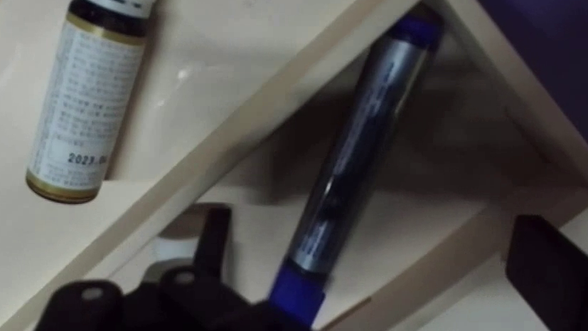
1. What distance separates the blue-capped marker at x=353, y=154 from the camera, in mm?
Roughly 171 mm from the viewpoint.
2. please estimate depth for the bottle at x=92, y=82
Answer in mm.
It's 152 mm away.
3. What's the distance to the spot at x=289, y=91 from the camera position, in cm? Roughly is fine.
Close to 16 cm.
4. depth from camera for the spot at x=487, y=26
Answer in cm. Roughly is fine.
Estimated at 15 cm.
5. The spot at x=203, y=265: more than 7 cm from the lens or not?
yes
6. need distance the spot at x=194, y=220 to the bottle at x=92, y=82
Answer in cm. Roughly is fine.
Roughly 6 cm.
